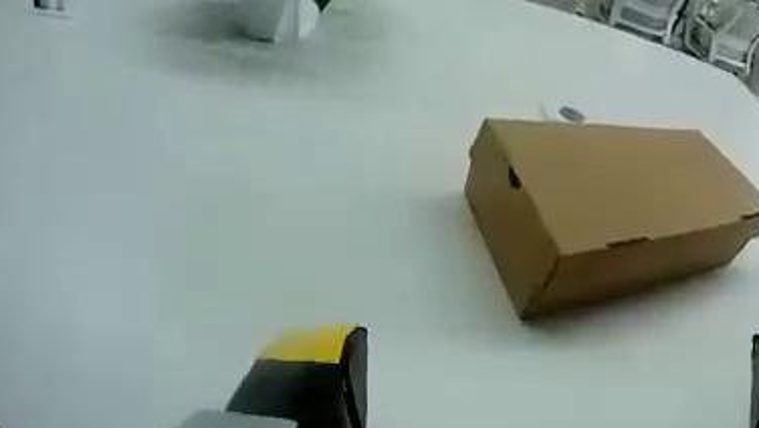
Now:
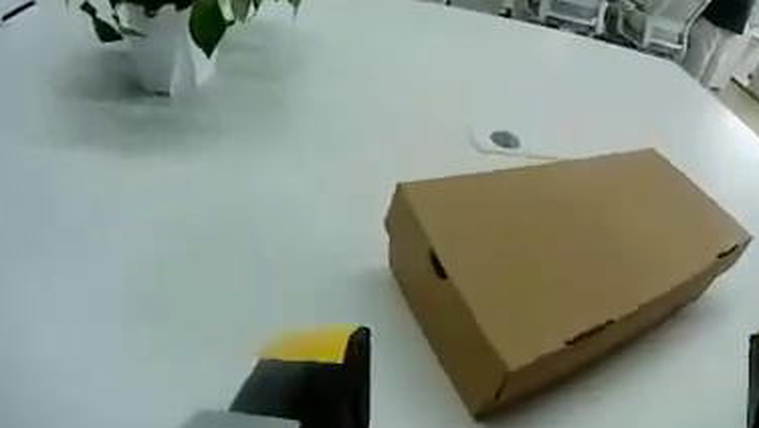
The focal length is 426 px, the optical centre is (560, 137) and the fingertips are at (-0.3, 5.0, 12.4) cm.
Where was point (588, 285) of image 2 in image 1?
[632, 212]
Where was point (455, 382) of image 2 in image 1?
[507, 288]
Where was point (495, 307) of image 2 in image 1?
[556, 211]
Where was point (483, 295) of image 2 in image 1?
[549, 201]
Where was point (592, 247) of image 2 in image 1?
[638, 187]
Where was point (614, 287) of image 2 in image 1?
[653, 218]
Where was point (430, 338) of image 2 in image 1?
[492, 249]
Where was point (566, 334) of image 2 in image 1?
[610, 240]
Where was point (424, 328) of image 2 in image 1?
[489, 240]
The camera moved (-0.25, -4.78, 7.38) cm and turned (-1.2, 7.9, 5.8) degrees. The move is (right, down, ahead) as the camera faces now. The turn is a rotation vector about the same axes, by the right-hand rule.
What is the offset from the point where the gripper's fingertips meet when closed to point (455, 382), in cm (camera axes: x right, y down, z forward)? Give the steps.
In image 1: (507, 288)
Lens distortion: too large to triangulate
Estimated depth ≈ 25.2 cm
Right of the camera ≈ -7.3 cm
Down from the camera ≈ 16.9 cm
From the fingertips = (right, down, depth) - fingertips = (-7.3, 16.9, 25.2) - (-0.3, 5.0, 12.4) = (-7.0, 11.9, 12.8) cm
If I closed now, would that point be between the fingertips? no
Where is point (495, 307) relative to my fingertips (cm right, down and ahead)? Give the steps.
In image 1: (556, 211)
Lens distortion: too large to triangulate
Estimated depth ≈ 22.7 cm
Right of the camera ≈ -3.7 cm
Down from the camera ≈ 9.7 cm
From the fingertips = (right, down, depth) - fingertips = (-3.7, 9.7, 22.7) - (-0.3, 5.0, 12.4) = (-3.4, 4.7, 10.3) cm
If I closed now, would that point be between the fingertips? no
